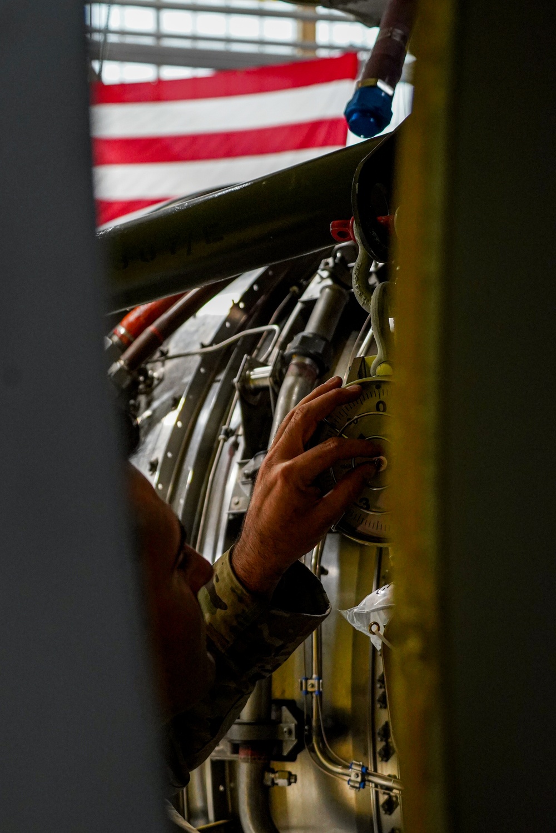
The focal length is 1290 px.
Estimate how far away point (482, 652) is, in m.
0.867
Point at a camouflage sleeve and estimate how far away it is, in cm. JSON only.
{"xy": [242, 652], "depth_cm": 157.3}
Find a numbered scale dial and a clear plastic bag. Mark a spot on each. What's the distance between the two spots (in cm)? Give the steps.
Numbered scale dial: at (362, 427), depth ≈ 133.0 cm
Clear plastic bag: at (373, 615), depth ≈ 144.9 cm
Gap across the image ≈ 21.2 cm
Depth gap = 144.9 − 133.0 = 11.9 cm
Total distance = √(gap across the image² + depth gap²) = √(21.2² + 11.9²) = 24.3 cm
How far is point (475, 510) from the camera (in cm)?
86.8
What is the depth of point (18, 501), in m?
0.852
